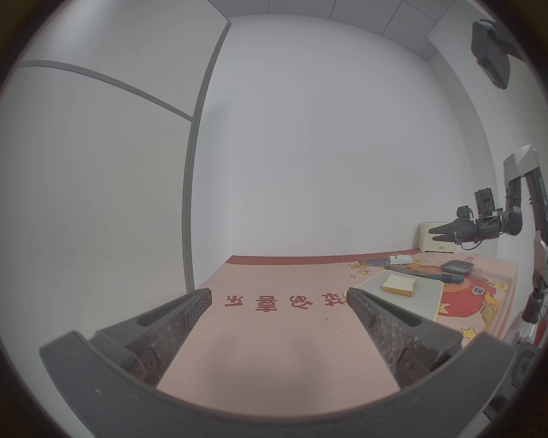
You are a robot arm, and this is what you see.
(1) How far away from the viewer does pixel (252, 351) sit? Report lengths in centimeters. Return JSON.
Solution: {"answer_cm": 15.4}
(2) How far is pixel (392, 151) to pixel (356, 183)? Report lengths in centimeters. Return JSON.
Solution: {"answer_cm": 34.3}
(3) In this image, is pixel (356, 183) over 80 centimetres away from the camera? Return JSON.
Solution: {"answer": false}
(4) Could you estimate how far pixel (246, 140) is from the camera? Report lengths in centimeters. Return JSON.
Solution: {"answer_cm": 65.2}
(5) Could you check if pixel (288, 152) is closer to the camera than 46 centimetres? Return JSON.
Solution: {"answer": false}
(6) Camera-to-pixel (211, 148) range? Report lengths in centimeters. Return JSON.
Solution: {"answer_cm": 64.8}
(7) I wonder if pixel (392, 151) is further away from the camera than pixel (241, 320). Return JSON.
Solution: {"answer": true}
